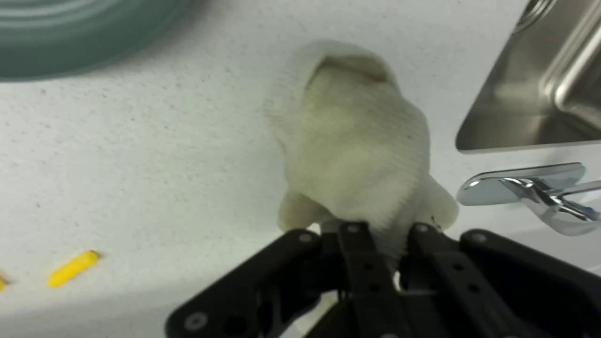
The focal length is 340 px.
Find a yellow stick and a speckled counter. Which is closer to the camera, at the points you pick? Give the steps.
Yellow stick: pixel (73, 269), depth ≈ 33.3 cm
Speckled counter: pixel (188, 155), depth ≈ 29.9 cm
Comparison: 29.9 < 33.3
Answer: speckled counter
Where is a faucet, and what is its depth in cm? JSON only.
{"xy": [546, 199], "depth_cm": 48.4}
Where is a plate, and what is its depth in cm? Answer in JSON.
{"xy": [89, 51], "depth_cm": 20.0}
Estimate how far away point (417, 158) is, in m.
0.131
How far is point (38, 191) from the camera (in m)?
0.276
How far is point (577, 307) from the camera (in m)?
0.093
